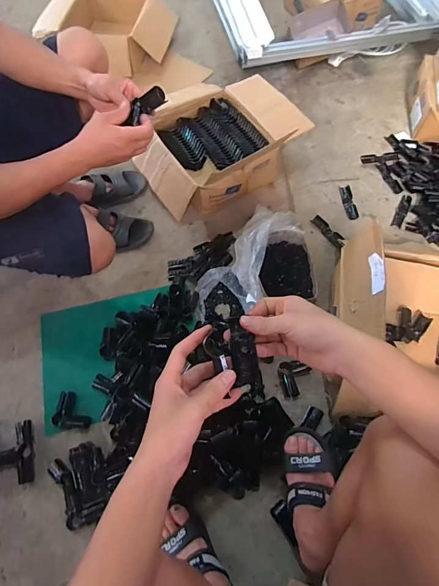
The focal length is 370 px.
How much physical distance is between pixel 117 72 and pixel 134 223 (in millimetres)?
694

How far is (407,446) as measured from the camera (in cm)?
41.1

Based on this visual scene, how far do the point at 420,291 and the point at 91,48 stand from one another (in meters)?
0.980

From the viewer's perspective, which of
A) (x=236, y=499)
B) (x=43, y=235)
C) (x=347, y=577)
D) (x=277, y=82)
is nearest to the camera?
(x=347, y=577)

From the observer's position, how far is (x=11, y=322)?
0.980 meters

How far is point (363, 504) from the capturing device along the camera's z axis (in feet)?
1.505

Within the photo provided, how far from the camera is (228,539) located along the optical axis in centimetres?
75.8

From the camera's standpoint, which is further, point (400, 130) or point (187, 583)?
point (400, 130)

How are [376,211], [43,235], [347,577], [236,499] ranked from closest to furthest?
[347,577] → [43,235] → [236,499] → [376,211]

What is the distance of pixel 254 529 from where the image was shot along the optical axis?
0.770 meters

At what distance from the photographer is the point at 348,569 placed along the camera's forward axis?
0.487 m

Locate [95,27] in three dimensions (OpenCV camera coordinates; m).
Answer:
(-0.519, -1.114, 1.544)

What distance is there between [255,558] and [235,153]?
102.8 centimetres

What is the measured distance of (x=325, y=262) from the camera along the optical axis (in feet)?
3.476

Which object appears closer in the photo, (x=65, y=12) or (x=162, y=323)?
(x=162, y=323)

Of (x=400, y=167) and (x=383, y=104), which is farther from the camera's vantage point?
(x=383, y=104)

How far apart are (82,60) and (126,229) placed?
1.345 ft

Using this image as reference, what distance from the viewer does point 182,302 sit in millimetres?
991

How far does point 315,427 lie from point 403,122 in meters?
1.079

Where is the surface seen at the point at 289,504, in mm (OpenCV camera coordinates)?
(136, 412, 717)

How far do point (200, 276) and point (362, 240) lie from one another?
1.382 feet

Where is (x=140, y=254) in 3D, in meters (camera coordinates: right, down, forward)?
(-0.233, -0.114, 1.082)

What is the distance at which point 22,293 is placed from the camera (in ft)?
3.351
